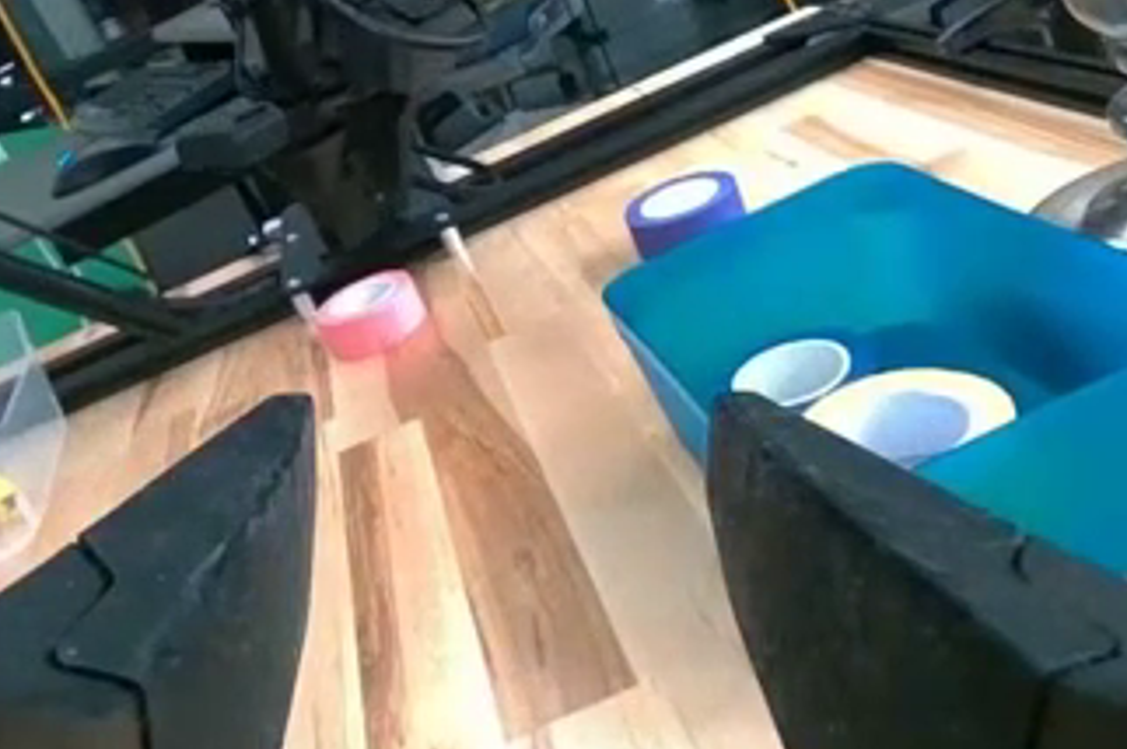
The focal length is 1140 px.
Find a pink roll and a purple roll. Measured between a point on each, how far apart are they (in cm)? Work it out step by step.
Pink roll: at (372, 313), depth ≈ 65.1 cm
Purple roll: at (684, 194), depth ≈ 61.6 cm
Gap in the image plane ≈ 18.2 cm
Depth gap = 65.1 − 61.6 = 3.5 cm
Total distance = √(gap in the image plane² + depth gap²) = √(18.2² + 3.5²) = 18.5 cm
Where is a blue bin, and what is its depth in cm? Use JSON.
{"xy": [894, 260], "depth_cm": 45.1}
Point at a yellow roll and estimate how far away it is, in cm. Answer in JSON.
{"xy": [908, 414], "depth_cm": 33.1}
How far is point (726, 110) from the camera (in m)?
0.777
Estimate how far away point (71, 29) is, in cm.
331.4
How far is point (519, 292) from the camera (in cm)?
65.1
